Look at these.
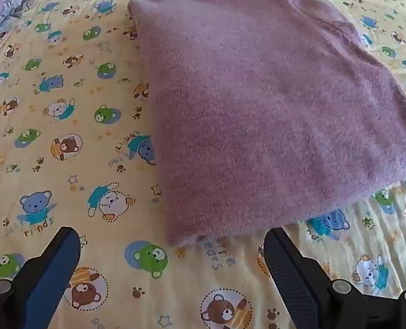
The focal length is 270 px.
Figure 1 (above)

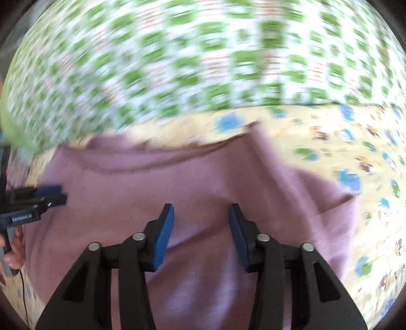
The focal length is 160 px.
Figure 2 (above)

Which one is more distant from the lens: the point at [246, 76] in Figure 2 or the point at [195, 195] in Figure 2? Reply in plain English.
Depth comparison of the point at [246, 76] in Figure 2 and the point at [195, 195] in Figure 2: the farther is the point at [246, 76] in Figure 2.
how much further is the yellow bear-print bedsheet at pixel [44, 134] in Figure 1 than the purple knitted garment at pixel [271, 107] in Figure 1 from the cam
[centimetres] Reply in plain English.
Subtracting the depth of the purple knitted garment at pixel [271, 107] in Figure 1 from that of the yellow bear-print bedsheet at pixel [44, 134] in Figure 1 gives 4.6 centimeters.
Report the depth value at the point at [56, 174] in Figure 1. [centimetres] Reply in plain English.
The camera depth at the point at [56, 174] in Figure 1 is 20.5 centimeters.
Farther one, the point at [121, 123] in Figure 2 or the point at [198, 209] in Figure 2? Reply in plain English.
Of the point at [121, 123] in Figure 2 and the point at [198, 209] in Figure 2, the more distant from the viewpoint is the point at [121, 123] in Figure 2.
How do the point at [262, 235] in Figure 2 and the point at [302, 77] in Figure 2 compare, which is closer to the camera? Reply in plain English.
Of the two, the point at [262, 235] in Figure 2 and the point at [302, 77] in Figure 2, the one nearest the camera is the point at [262, 235] in Figure 2.
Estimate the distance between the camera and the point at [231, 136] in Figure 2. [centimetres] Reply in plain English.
In camera coordinates, the point at [231, 136] in Figure 2 has a depth of 16.8 centimeters.
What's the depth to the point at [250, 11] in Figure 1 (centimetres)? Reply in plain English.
The z-distance from the camera to the point at [250, 11] in Figure 1 is 25.3 centimeters.
